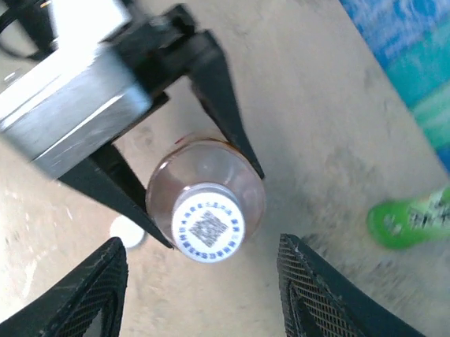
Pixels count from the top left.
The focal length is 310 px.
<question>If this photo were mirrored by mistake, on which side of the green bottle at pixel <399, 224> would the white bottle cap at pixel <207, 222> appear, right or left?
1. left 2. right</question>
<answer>2</answer>
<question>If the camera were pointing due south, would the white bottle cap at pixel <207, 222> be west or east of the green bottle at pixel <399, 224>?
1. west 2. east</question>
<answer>2</answer>
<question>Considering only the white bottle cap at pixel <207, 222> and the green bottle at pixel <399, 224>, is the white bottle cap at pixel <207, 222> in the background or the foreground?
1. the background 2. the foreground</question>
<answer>2</answer>
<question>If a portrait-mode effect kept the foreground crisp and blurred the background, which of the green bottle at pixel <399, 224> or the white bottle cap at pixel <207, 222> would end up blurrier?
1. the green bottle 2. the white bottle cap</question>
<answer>1</answer>
